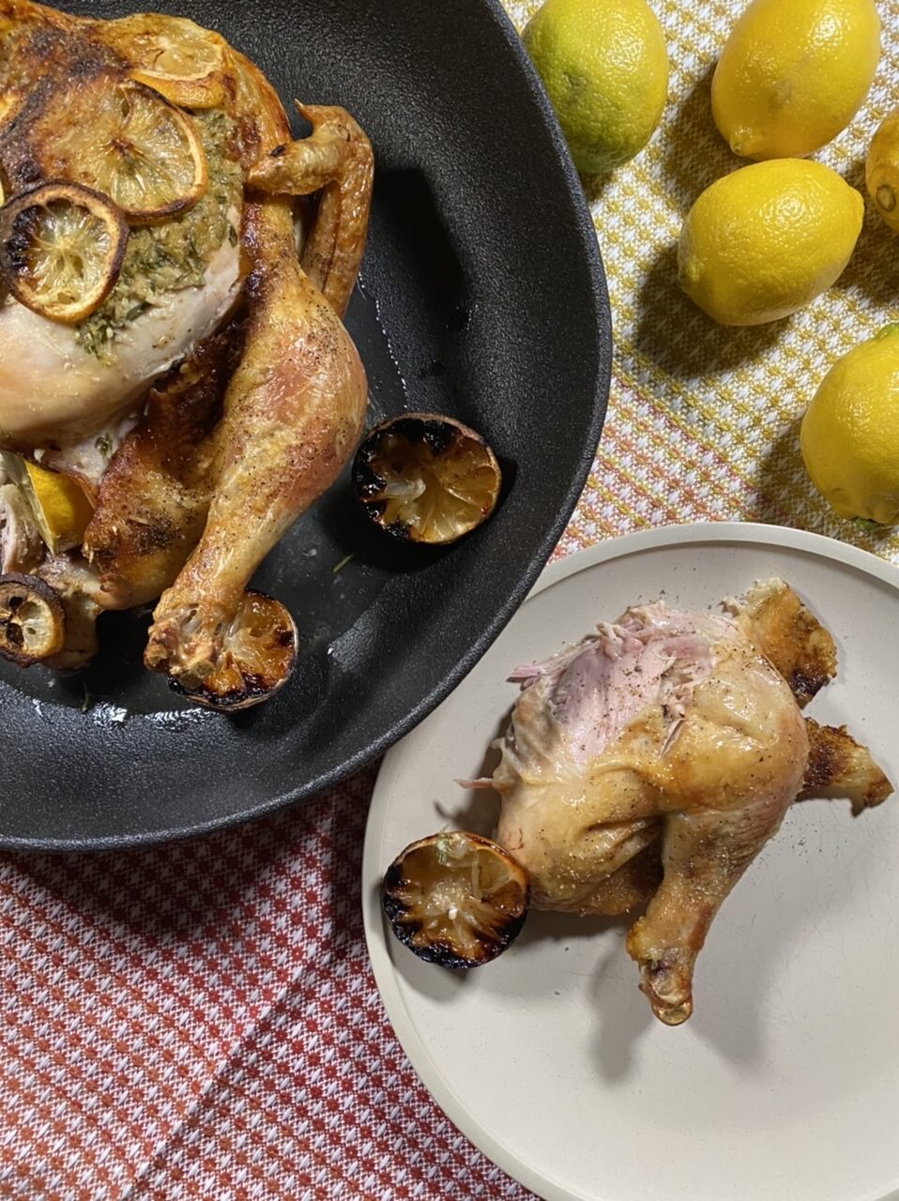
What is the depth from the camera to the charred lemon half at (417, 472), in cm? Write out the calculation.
Opposite edges: (352, 479), (501, 479)
True span across the view ≈ 5.7 cm
Span in pixels = 501 - 352 = 149 px
Focal length ≈ 1250 px
Depth = focal length * true span / span in pixels = 1250 * 5.7 / 149 = 47.8 cm
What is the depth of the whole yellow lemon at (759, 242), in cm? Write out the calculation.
Opposite edges: (678, 242), (857, 242)
True span across the view ≈ 6.8 cm
Span in pixels = 857 - 678 = 179 px
Depth = focal length * true span / span in pixels = 1250 * 6.8 / 179 = 47.5 cm
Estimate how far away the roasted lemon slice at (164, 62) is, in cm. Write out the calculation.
Opposite edges: (98, 26), (231, 89)
True span across the view ≈ 4.9 cm
Span in pixels = sqrt((231 - 98)^2 + (89 - 26)^2) = 147 px
Depth = focal length * true span / span in pixels = 1250 * 4.9 / 147 = 41.7 cm
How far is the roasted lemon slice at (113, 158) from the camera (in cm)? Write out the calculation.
Opposite edges: (40, 149), (204, 149)
True span across the view ≈ 5.2 cm
Span in pixels = 204 - 40 = 164 px
Depth = focal length * true span / span in pixels = 1250 * 5.2 / 164 = 39.6 cm
